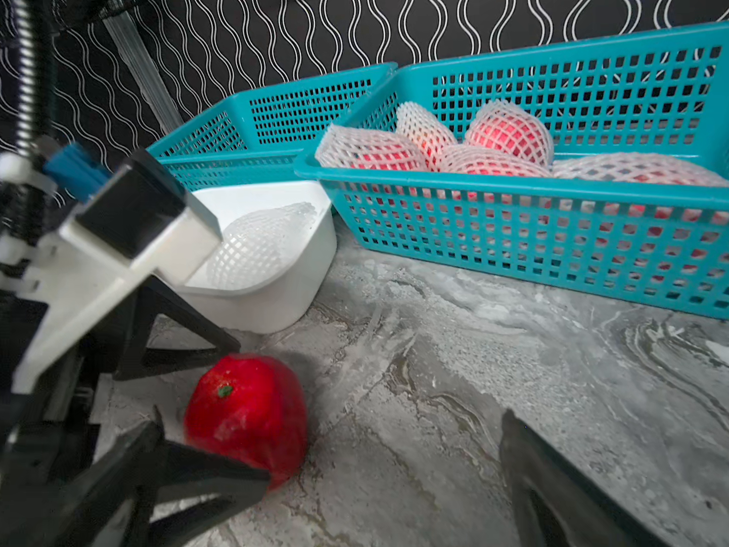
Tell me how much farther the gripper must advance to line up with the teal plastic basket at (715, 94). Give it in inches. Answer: 10.3 in.
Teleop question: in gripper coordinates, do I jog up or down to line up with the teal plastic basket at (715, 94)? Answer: Up.
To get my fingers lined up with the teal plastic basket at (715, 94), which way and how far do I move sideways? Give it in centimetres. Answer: Right 33.2 cm.
